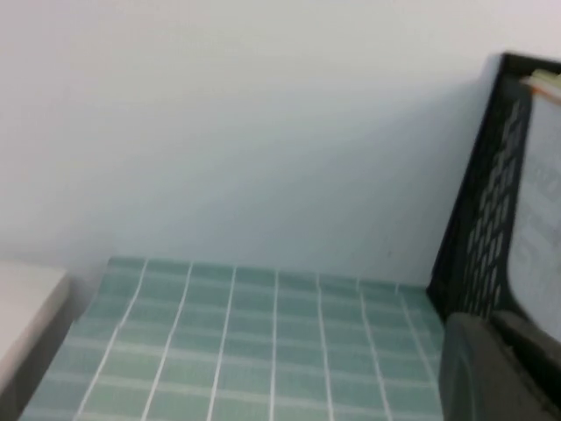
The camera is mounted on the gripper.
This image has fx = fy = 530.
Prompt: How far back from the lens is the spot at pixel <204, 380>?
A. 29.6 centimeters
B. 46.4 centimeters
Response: B

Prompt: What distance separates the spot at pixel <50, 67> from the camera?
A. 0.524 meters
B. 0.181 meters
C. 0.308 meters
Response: A

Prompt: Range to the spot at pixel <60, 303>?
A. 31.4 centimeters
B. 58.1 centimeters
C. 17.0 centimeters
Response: B

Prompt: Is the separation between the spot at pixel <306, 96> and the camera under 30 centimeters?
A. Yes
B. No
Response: B

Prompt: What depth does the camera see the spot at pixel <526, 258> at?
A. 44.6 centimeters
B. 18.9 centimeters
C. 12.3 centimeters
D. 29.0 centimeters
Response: A

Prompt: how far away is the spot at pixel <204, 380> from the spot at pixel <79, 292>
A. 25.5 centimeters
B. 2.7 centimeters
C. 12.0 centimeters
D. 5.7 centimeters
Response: A

